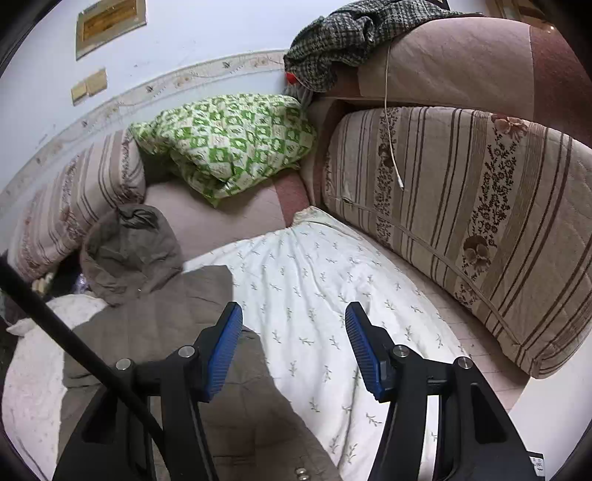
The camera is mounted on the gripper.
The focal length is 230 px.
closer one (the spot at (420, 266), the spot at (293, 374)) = spot at (293, 374)
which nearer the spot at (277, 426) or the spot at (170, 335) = spot at (277, 426)
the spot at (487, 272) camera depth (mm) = 252
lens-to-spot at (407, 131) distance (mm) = 360
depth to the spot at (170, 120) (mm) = 468
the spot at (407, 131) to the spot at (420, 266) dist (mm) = 269
